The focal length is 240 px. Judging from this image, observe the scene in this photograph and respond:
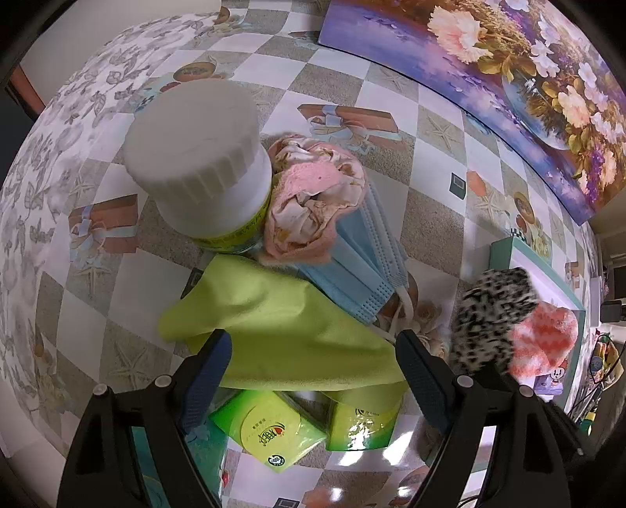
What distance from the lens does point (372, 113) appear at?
19.3 centimetres

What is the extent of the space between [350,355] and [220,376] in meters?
0.076

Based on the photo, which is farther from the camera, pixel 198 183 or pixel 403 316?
pixel 403 316

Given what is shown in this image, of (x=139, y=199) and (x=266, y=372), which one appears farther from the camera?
(x=139, y=199)

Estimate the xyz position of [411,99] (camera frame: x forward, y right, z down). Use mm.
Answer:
(206, 113, -193)

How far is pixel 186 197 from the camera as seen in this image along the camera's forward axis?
0.068 m

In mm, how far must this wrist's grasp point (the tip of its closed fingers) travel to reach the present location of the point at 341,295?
33

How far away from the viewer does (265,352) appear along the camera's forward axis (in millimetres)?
138

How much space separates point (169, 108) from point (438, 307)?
21.1cm

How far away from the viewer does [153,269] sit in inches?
5.80

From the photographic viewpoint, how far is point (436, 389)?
0.070 metres

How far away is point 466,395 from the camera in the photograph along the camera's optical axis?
62mm

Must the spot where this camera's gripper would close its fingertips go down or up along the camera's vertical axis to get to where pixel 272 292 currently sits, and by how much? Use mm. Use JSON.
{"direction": "up", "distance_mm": 20}

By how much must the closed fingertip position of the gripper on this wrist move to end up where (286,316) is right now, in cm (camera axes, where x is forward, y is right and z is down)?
(1.9, -1.6, -0.4)

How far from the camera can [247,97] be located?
6.5cm

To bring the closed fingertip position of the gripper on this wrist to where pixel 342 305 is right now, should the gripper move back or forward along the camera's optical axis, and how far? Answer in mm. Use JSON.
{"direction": "forward", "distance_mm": 22}

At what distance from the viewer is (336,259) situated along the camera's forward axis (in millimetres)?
149

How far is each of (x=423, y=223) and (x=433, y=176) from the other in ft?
0.174

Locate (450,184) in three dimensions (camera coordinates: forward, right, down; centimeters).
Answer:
(19.5, 13.5, -8.2)

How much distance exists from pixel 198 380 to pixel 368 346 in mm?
100

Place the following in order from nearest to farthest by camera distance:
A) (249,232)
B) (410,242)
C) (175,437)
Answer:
(175,437)
(249,232)
(410,242)

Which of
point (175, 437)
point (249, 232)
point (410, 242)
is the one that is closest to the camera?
point (175, 437)

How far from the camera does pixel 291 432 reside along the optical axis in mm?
124

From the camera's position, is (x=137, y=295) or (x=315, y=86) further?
(x=315, y=86)

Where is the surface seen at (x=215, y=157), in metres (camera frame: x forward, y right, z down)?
(0.061, -0.028, -0.032)

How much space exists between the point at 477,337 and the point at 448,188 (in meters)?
0.141

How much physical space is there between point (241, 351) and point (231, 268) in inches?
2.02
